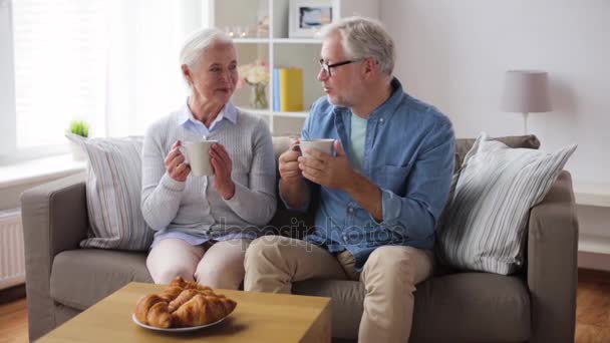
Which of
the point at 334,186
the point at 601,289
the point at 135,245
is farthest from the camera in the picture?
the point at 601,289

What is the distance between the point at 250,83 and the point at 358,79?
6.51 ft

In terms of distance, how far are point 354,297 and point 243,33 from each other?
2361 mm

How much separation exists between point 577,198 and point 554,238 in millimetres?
1424

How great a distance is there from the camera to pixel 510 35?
165 inches

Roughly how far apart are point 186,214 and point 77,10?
6.36ft

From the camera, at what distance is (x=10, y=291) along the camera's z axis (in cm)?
374

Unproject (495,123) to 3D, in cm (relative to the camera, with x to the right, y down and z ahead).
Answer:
(93, -23, 429)

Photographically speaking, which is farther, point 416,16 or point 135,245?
point 416,16

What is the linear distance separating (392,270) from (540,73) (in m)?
1.92

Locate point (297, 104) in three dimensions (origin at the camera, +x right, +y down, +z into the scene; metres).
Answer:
(-0.04, -0.34, 4.46)

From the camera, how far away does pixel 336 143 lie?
2486mm

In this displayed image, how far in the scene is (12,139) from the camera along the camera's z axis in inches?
161

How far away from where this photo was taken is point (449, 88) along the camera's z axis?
14.3 feet

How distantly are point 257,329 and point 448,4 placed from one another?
2.78 m

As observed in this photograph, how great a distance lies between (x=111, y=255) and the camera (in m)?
2.84

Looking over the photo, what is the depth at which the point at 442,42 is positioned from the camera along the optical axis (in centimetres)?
436

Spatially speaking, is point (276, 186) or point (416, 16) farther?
point (416, 16)

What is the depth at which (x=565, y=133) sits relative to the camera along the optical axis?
412 cm

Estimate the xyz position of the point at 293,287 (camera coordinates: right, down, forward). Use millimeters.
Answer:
(-34, 340, 2562)

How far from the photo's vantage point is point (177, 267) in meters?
2.57

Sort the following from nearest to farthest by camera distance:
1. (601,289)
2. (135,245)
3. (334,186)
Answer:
(334,186) → (135,245) → (601,289)

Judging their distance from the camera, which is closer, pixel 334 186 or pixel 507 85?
pixel 334 186
